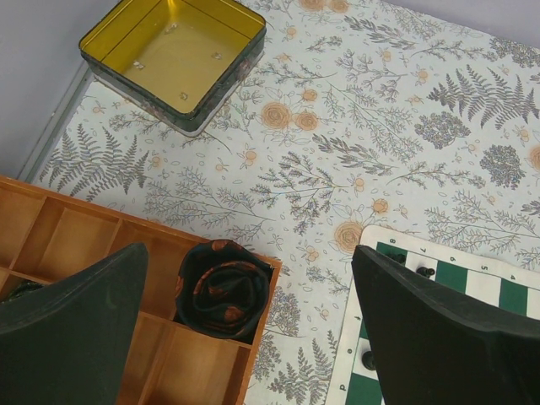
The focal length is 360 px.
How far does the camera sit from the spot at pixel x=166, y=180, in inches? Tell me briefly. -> From where the picture was taken, the spot at pixel x=166, y=180 is about 17.1 in away.
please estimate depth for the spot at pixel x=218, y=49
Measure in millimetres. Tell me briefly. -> The range from the camera to the spot at pixel x=218, y=49 is 496 mm.
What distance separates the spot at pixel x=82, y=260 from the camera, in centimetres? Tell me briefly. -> From the lens, the spot at pixel x=82, y=260 is about 39.6 cm away.
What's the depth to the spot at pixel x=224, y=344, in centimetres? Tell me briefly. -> The spot at pixel x=224, y=344 lies at roughly 38.0 cm from the camera.
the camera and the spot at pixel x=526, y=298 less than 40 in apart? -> Yes.
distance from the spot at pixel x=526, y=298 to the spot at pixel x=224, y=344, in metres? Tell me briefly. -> Going straight from the spot at pixel x=526, y=298 to the spot at pixel x=224, y=344 covers 0.351 m.
